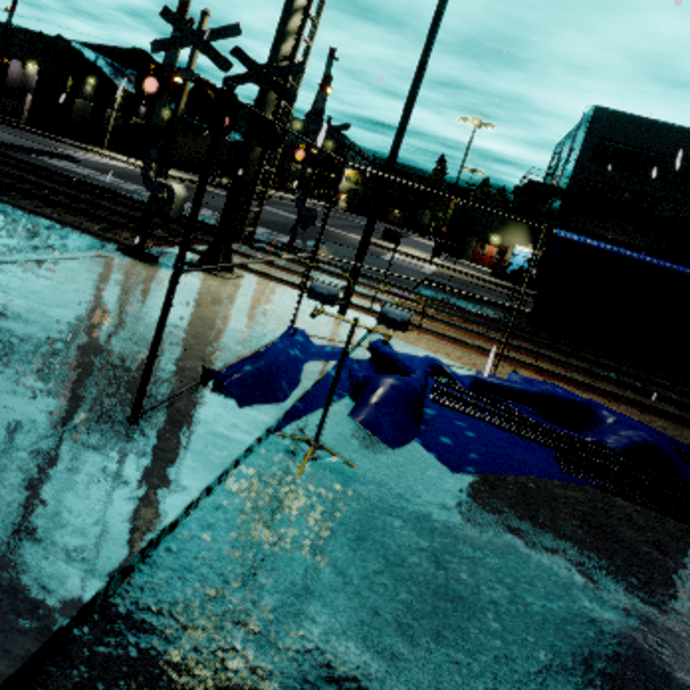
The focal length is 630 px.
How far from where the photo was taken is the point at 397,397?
8.34 metres

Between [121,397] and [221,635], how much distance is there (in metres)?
2.85

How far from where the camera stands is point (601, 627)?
565 centimetres

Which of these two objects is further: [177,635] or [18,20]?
[18,20]

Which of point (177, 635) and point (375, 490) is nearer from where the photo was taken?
point (177, 635)

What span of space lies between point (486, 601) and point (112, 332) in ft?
16.8

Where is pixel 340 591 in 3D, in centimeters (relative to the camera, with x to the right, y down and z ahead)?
(-7, 168, 478)

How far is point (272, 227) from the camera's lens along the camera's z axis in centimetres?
3291

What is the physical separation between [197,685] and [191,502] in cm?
149

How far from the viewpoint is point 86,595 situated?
3.60 meters

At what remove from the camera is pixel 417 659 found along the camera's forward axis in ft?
14.5

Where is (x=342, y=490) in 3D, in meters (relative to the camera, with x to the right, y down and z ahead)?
(-0.06, 1.32, 6.27)

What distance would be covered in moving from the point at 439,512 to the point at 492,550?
59 cm

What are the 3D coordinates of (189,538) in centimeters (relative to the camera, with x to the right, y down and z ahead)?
(-113, 134, 469)

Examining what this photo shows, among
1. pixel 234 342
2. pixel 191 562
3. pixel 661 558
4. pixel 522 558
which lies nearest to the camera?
pixel 191 562

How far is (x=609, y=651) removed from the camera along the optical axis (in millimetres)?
5362

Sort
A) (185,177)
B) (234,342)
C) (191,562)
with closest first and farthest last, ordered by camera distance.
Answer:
(191,562) < (234,342) < (185,177)

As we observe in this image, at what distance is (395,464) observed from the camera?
733 centimetres

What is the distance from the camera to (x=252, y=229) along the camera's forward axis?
14.0 m

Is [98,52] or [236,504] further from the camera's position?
[98,52]

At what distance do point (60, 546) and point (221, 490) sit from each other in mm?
1716

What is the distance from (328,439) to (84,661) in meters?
4.15

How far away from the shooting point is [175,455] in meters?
5.43
